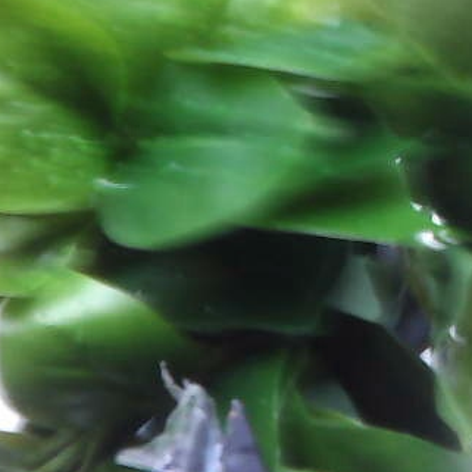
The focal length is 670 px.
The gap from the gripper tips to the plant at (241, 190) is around 0.041 metres.
